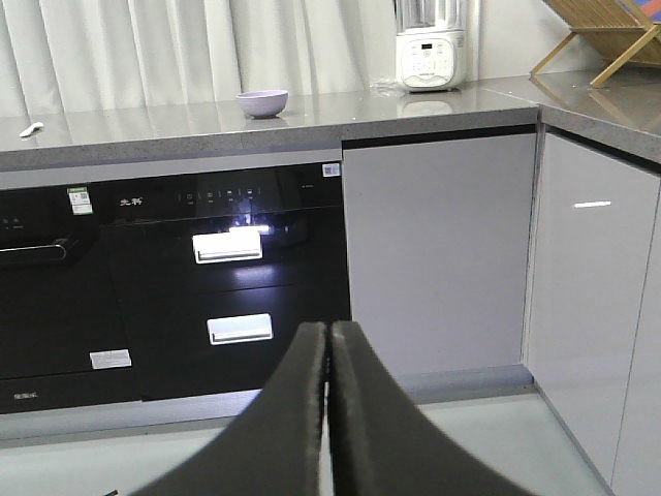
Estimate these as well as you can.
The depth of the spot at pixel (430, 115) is 117 cm.
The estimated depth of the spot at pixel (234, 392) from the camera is 143 cm.
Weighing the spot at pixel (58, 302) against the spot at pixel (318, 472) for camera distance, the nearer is the spot at pixel (318, 472).
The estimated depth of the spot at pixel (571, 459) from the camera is 124 cm.
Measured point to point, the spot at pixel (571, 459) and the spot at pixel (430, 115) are 89 cm apart.
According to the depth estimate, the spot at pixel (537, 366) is 133 cm from the camera.
